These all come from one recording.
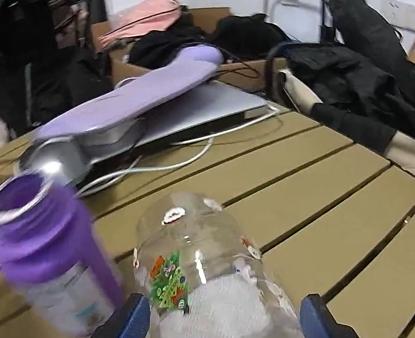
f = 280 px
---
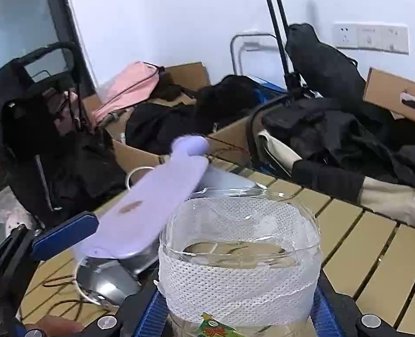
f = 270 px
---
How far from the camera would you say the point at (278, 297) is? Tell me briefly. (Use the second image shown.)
The point at (278, 297) sits 0.078 metres from the camera.

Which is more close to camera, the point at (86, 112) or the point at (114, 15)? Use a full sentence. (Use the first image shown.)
Comparing the point at (86, 112) and the point at (114, 15), the smaller distance from the camera belongs to the point at (86, 112).

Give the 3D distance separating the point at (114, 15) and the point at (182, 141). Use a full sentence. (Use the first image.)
In the real scene, the point at (114, 15) and the point at (182, 141) are separated by 1.445 metres, point to point.

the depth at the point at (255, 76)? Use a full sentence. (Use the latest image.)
The estimated depth of the point at (255, 76) from the camera is 1.089 metres.

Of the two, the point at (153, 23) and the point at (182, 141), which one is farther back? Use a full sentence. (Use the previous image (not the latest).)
Of the point at (153, 23) and the point at (182, 141), the more remote from the camera is the point at (153, 23).

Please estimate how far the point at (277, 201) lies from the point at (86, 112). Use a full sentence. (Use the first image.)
Measured point to point, the point at (277, 201) and the point at (86, 112) are 0.223 metres apart.

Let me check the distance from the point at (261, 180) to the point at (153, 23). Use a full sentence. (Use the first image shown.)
The segment joining the point at (261, 180) and the point at (153, 23) has a length of 1.220 metres.

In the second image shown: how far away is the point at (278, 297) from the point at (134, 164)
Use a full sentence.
Taking depth into account, the point at (134, 164) and the point at (278, 297) are 0.820 metres apart.

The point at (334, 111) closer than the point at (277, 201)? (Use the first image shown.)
No.

